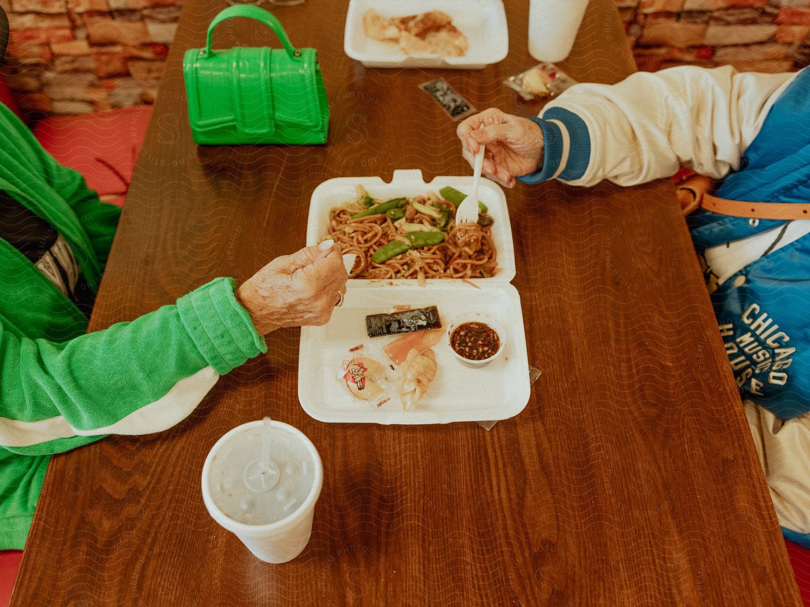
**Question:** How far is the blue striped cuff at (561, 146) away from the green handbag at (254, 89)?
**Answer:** approx. 363 mm

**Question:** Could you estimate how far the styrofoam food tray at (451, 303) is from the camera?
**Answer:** approx. 741 mm

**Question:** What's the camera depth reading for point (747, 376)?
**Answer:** approx. 754 mm

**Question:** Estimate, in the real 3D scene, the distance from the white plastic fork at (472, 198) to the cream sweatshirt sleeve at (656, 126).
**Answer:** approx. 237 mm

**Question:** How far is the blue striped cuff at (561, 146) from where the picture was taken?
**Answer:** approx. 775 mm

